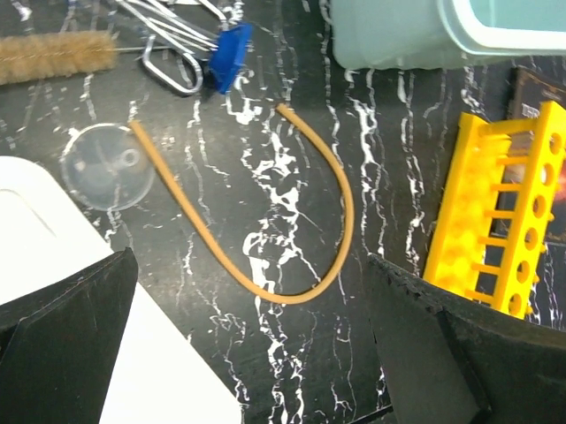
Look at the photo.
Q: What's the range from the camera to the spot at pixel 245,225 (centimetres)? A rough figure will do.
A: About 33 cm from the camera.
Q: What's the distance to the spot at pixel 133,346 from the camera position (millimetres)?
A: 275 mm or so.
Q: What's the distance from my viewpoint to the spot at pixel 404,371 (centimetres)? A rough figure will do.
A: It's roughly 11 cm from the lens.
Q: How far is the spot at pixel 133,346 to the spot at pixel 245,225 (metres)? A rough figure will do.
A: It comes to 0.13 m.
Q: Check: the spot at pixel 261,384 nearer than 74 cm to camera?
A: yes
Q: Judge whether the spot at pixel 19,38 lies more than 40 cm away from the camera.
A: no
